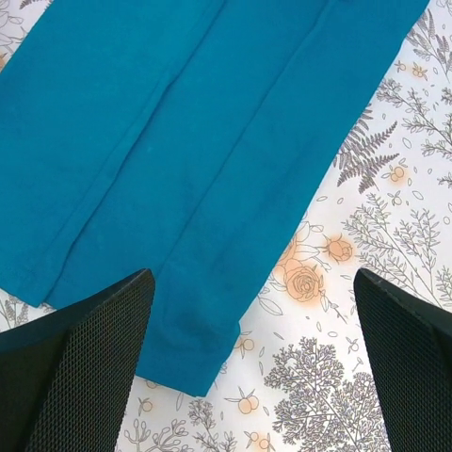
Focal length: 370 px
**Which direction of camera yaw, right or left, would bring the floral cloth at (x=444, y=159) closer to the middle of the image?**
Right

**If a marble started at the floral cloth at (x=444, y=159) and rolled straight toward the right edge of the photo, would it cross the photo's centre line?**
No

